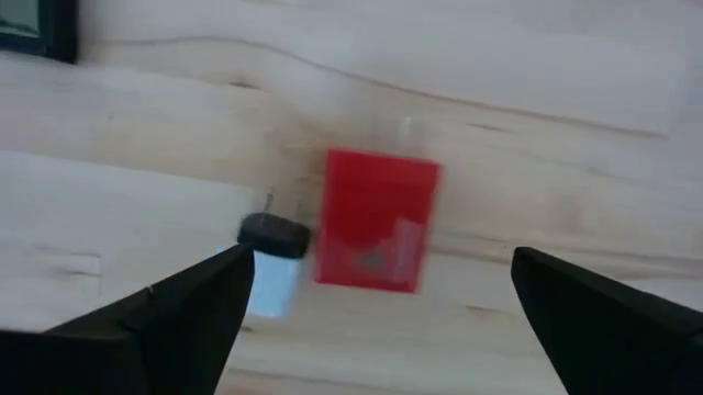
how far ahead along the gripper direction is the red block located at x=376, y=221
33 mm
